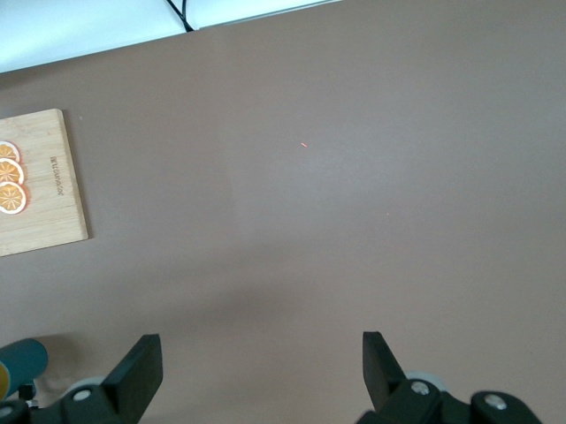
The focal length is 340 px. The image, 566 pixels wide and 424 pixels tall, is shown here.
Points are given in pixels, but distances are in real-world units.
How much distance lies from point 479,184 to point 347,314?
1.082ft

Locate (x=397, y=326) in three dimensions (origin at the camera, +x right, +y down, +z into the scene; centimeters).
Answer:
(20.2, 20.3, 61.2)

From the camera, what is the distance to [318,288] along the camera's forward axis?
613 mm

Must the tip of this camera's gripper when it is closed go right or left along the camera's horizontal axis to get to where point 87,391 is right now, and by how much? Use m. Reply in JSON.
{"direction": "left", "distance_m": 0.050}

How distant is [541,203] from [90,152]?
811 millimetres

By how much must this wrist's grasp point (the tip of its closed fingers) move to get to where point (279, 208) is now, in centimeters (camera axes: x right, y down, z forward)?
(0.0, -6.8, 44.7)

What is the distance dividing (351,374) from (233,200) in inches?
15.02

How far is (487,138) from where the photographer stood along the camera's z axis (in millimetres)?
599

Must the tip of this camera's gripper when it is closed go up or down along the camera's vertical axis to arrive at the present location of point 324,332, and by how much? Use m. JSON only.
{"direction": "down", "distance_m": 0.155}

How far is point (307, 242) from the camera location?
61.1cm

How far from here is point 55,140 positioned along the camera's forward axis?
23.58 inches

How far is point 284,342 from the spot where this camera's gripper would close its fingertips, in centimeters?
48.5

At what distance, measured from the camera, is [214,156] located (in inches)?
24.03

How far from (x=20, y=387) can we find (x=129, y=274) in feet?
0.80

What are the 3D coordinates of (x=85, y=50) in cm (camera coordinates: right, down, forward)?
(-35.9, -29.3, 60.9)

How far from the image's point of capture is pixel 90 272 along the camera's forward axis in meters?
0.62

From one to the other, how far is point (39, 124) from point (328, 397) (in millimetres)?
711

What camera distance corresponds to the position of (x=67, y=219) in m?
0.60

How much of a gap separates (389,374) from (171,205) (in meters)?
0.56

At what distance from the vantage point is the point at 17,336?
2.049 ft

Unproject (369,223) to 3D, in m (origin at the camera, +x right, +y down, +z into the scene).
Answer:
(0.149, 0.017, 0.608)

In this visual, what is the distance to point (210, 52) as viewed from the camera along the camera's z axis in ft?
1.99
